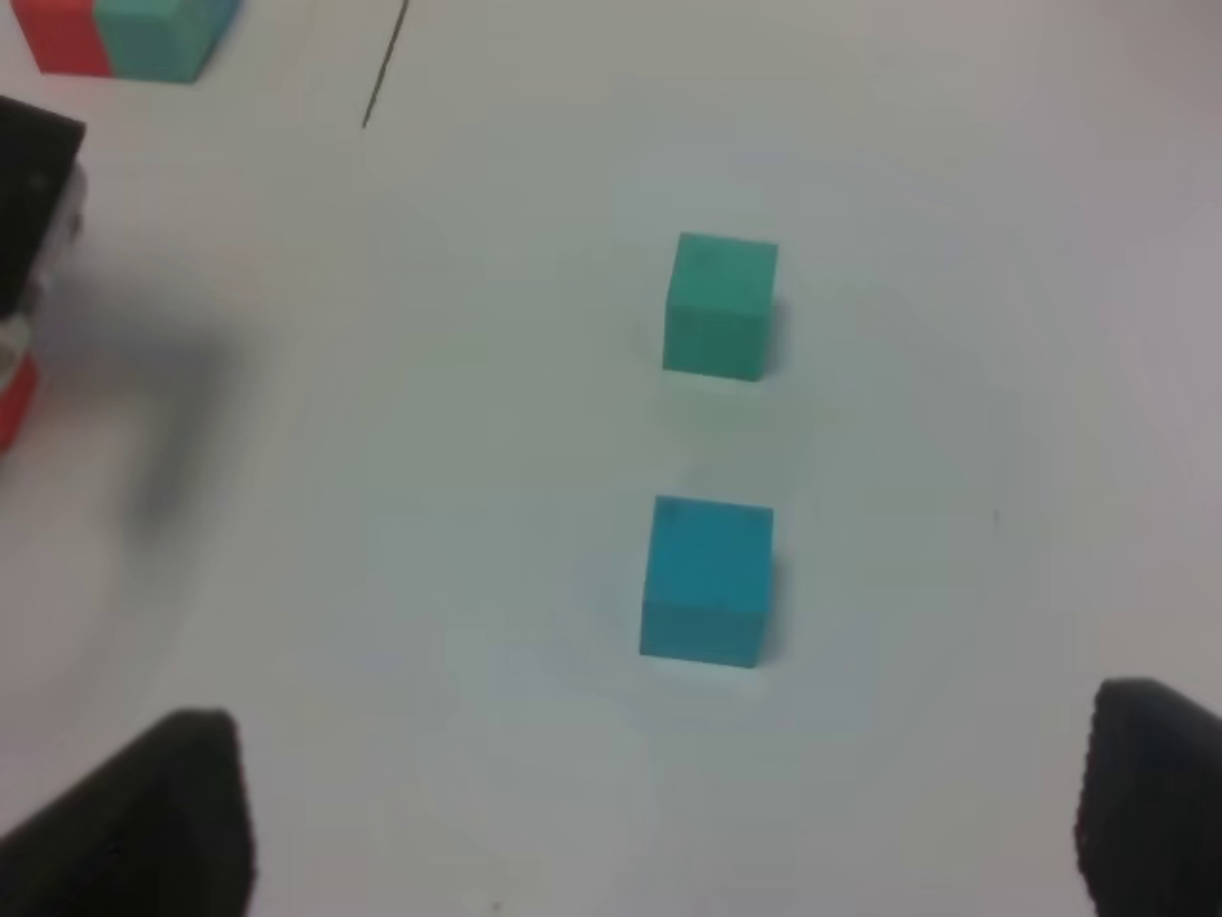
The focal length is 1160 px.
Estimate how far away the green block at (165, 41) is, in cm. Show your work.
Physical size ≈ 5.4 cm
Edge pixels: (104, 41), (214, 41)
Size in pixels = 214 - 104 = 110 px
Depth = focal length × physical size / size in pixels = 1160 × 5.4 / 110 = 56.9 cm
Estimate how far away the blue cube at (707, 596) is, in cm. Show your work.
Physical size ≈ 5.4 cm
Edge pixels: (700, 659), (719, 504)
Size in pixels = √((719 - 700)² + (659 - 504)²) = 156 px
Depth = focal length × physical size / size in pixels = 1160 × 5.4 / 156 = 40.2 cm
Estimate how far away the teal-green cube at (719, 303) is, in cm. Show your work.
Physical size ≈ 5.7 cm
Edge pixels: (711, 375), (728, 239)
Size in pixels = √((728 - 711)² + (375 - 239)²) = 137 px
Depth = focal length × physical size / size in pixels = 1160 × 5.7 / 137 = 48.3 cm
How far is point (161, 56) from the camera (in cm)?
59.1
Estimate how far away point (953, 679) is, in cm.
40.8
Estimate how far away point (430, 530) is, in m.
0.44
